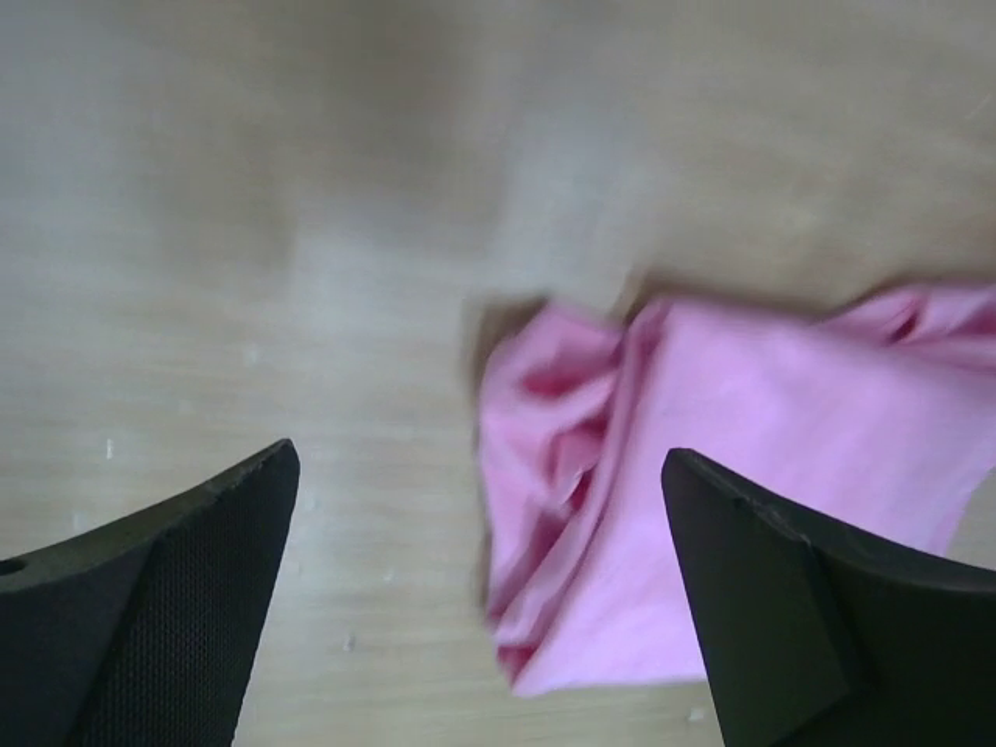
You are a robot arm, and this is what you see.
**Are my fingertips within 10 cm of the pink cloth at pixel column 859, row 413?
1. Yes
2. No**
2. No

